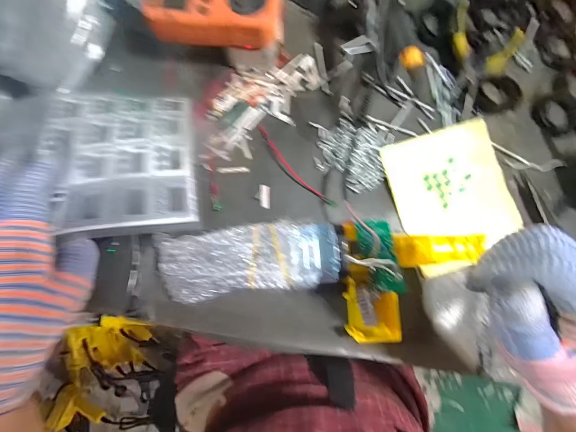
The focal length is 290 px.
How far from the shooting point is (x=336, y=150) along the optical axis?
1.089ft

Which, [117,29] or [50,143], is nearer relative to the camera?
[50,143]

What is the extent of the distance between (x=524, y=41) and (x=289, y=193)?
361mm

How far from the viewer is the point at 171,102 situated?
1.014 feet

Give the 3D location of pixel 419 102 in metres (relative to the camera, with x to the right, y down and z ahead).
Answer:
(0.160, -0.138, 0.346)

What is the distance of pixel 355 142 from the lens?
1.095ft

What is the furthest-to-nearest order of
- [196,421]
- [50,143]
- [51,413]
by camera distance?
[51,413]
[196,421]
[50,143]

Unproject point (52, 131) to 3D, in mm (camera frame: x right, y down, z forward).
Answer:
(-224, -80, 271)

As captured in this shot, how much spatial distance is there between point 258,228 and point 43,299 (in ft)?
0.569

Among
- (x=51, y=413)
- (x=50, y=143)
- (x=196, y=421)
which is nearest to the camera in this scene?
(x=50, y=143)

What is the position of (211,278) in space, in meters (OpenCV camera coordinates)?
(-0.076, 0.062, 0.283)

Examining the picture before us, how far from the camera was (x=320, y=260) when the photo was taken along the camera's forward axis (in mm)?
285

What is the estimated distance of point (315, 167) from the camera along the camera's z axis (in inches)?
12.98

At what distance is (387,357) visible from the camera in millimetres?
308

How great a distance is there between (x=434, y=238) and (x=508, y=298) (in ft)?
0.530

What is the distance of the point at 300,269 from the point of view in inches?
11.13

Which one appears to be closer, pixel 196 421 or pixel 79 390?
pixel 196 421

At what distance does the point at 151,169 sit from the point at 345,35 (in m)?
0.288

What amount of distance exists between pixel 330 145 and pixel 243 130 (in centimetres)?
10.2

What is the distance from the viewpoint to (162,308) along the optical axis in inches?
11.50

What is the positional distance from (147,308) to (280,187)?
191 millimetres

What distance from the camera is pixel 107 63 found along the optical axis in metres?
0.338

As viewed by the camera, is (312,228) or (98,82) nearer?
(312,228)
